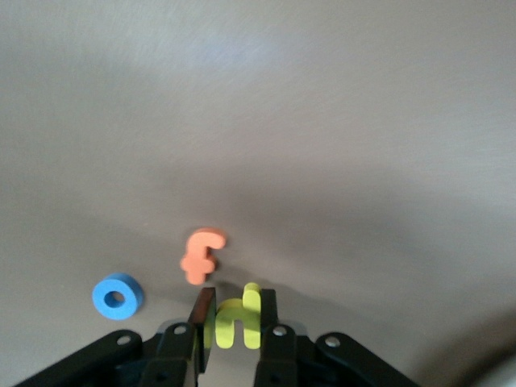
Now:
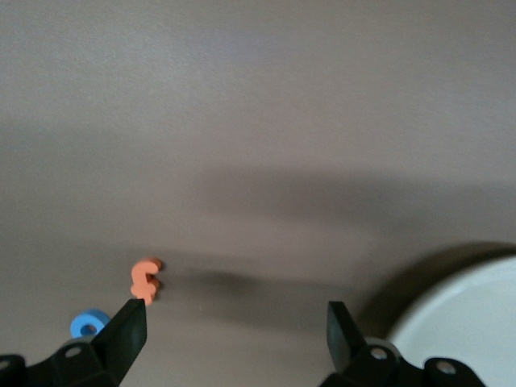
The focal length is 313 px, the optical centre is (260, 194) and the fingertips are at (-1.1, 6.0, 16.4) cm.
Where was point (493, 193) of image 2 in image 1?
out of view
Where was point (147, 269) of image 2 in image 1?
[209, 243]
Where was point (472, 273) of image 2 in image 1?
out of view
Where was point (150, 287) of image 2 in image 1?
[206, 264]
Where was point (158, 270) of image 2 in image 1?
[223, 246]
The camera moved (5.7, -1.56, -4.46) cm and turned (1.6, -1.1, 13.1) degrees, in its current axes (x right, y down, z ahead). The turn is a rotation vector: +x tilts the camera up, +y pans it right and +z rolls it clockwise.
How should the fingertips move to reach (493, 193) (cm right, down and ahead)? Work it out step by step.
Match in image 1: out of view, so can't triangulate
Depth by eye ≈ 19.5 cm
Right of the camera ≈ 14.8 cm
Down from the camera ≈ -0.1 cm
From the fingertips = (right, down, depth) - fingertips = (14.8, -0.1, 19.5) - (-1.1, 6.0, 16.4) = (15.9, -6.1, 3.1) cm
Between the fingers? no
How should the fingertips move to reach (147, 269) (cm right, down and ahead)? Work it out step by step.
Match in image 1: (209, 243)
Lens distortion: small
Corrected for the turn = (209, 243) rotated by (-1.6, 1.1, -13.1) degrees = (228, 261)
Parallax in x = 228 - 147 = 81 px
Pixels from centre = 228 - 260 = -32 px
Depth = (focal length × move right - pixels from centre × move ahead) / parallax = (313 × 5.7 - (-32) × (-4.46)) / 81 = (1784.1 - 142.72) / 81 = 1641.38 / 81 = 20.3 cm
Right of the camera = (x - centre x) × depth / focal length = (147 - 260) × 20.3 / 313 = -7.3 cm
Down from the camera = (y - centre y) × depth / focal length = (269 - 194) × 20.3 / 313 = 4.9 cm
From the fingertips = (right, down, depth) - fingertips = (-7.3, 4.9, 20.3) - (-1.1, 6.0, 16.4) = (-6.2, -1.1, 3.9) cm
Between the fingers? no
